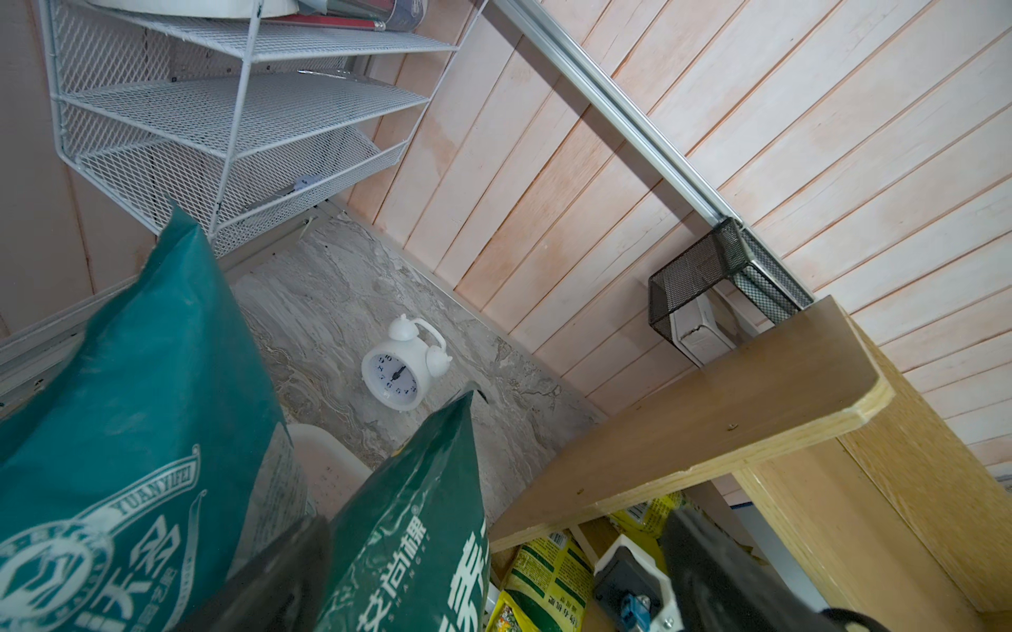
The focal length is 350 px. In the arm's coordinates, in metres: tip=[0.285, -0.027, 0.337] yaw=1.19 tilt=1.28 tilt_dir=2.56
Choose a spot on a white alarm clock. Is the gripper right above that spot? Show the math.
White alarm clock: pixel (402, 365)
Spot straight below the gripper: (400, 568)
Gap right in the image ≈ 0.039 m
Gap up in the image ≈ 0.226 m
Image right, in the arm's axes = (cos(yaw), sin(yaw)) = (cos(1.19), sin(1.19)) = (0.372, 0.928)
Image up, in the arm's axes = (-sin(yaw), cos(yaw)) = (-0.928, 0.372)
Move = gap right × image right + gap up × image up = 0.039 × (0.372, 0.928) + 0.226 × (-0.928, 0.372) = (-0.195, 0.120) m
Goal = tip + move = (0.285, -0.027) + (-0.195, 0.120) = (0.090, 0.093) m
Distance to move = √((-0.195)² + 0.120²) = 0.229 m
Lined up (within 0.02 m)? 0.229 ≥ 0.02, so no
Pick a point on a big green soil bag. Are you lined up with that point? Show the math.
Big green soil bag: pixel (153, 481)
Spot straight below the gripper: (400, 568)
Gap right in the image ≈ -0.084 m
Gap up in the image ≈ 0.013 m
Image right, in the arm's axes = (cos(yaw), sin(yaw)) = (cos(1.19), sin(1.19)) = (0.372, 0.928)
Image up, in the arm's axes = (-sin(yaw), cos(yaw)) = (-0.928, 0.372)
Move = gap right × image right + gap up × image up = -0.084 × (0.372, 0.928) + 0.013 × (-0.928, 0.372) = (-0.043, -0.073) m
Goal = tip + move = (0.285, -0.027) + (-0.043, -0.073) = (0.242, -0.100) m
Distance to move = √((-0.043)² + (-0.073)²) = 0.085 m
Lined up (within 0.02 m)? 0.085 ≥ 0.02, so no
